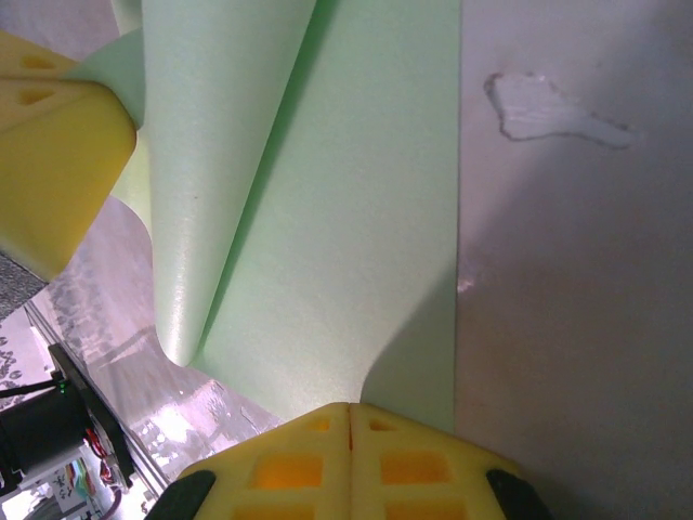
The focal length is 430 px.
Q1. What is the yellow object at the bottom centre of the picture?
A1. The robot's gripper fingers

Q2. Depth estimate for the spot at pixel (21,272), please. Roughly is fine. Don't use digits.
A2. Nine centimetres.

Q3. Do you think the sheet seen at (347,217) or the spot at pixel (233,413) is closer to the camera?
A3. The sheet seen at (347,217).

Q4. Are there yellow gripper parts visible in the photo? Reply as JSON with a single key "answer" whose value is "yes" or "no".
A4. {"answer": "yes"}

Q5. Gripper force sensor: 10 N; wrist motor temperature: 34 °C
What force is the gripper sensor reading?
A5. 10 N

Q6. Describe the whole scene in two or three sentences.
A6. A pale green, paper-like sheet lies on a shiny, light-coloured surface, with one side curled over into a roll. Yellow gripper parts reach in from the left and from the bottom edge. Some black equipment with wires can be seen in the lower left corner.

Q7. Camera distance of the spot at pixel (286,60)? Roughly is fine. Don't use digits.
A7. Seven centimetres.

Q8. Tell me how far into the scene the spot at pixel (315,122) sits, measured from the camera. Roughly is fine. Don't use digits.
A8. Seven centimetres.

